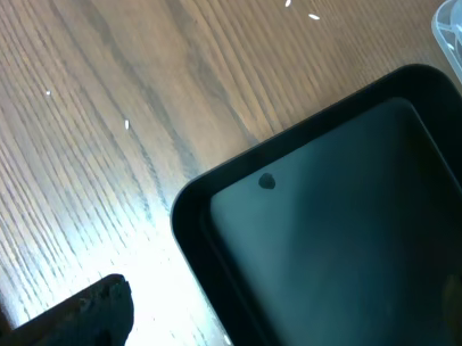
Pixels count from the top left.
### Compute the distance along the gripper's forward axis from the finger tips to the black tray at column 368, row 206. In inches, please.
6 inches more.

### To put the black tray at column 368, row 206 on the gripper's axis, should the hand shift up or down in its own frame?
Shift down.

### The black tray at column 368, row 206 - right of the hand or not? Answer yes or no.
yes

